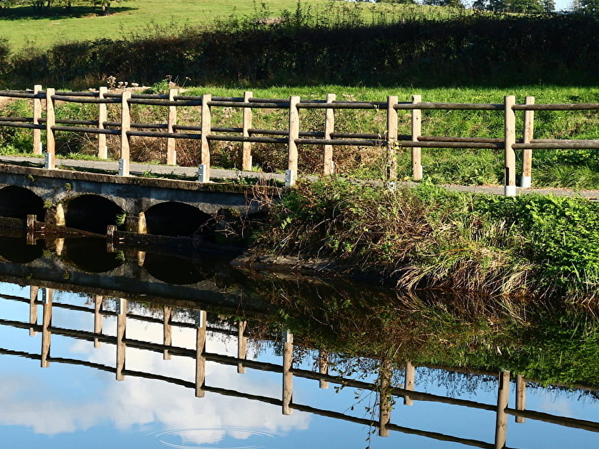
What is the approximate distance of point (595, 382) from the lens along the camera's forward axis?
31.6 ft

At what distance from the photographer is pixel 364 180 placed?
14.4m

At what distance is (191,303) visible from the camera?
13.3m

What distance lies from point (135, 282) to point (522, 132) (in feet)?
30.4

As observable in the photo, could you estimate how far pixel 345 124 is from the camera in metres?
19.4

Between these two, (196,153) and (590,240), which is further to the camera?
(196,153)

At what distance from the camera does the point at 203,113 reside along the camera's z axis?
1634 cm

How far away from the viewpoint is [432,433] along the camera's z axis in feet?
28.3

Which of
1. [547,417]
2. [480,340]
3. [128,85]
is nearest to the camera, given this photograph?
[547,417]

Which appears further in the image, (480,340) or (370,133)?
(370,133)

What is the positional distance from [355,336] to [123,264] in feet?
18.4

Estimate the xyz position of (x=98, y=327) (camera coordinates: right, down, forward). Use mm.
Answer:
(-2239, 1148, 12283)

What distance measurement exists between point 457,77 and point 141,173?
14293mm

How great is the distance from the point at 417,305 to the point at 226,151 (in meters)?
7.93

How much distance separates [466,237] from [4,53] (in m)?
32.4

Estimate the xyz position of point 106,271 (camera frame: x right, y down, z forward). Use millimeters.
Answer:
(-2713, 662, 15437)

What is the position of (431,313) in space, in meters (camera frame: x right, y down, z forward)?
(1.51, 1.02, 12.26)

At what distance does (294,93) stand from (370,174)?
1215 cm

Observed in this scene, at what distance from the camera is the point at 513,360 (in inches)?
410

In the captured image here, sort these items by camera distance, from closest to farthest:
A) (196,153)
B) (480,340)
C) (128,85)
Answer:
(480,340) → (196,153) → (128,85)

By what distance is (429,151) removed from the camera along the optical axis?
751 inches

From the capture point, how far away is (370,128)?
2075 centimetres

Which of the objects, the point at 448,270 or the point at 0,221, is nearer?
the point at 448,270
